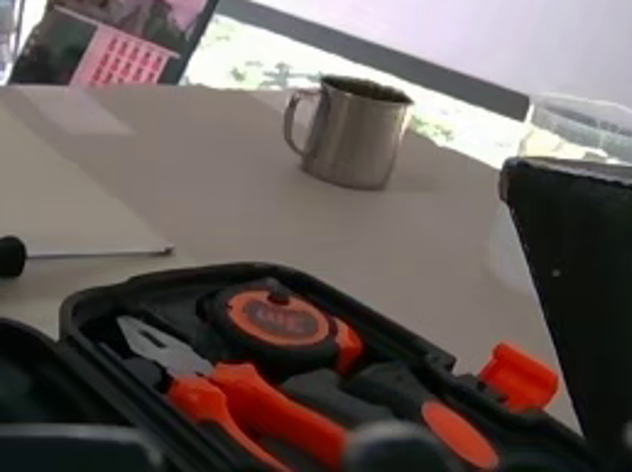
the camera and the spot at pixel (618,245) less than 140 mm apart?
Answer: yes
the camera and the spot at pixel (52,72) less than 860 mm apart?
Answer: no
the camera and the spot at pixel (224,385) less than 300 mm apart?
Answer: no
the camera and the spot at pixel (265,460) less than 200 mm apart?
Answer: no
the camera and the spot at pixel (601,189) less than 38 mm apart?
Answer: no
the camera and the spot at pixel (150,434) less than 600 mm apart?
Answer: yes
